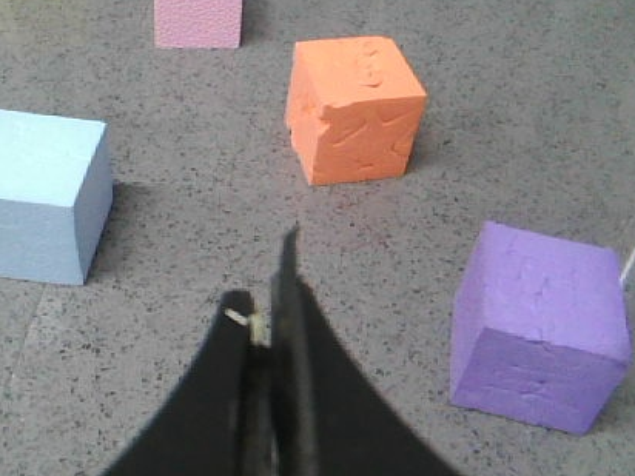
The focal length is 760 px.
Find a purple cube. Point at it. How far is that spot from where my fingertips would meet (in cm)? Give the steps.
Where the fingertips would meet: at (274, 345), depth ≈ 11.7 cm
Purple cube: at (541, 344), depth ≈ 30.2 cm
Ahead = object depth - fingertip depth = 30.2 - 11.7 = 18.5 cm
Right of the fingertips ≈ 11.1 cm
Down from the fingertips ≈ 5.0 cm
Total distance = sqrt(ahead^2 + right^2 + down^2) = sqrt(18.5^2 + 11.1^2 + 5.0^2) = 22.1 cm
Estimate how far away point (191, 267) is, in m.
0.393
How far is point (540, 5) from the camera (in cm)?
61.6
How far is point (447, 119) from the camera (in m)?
0.498
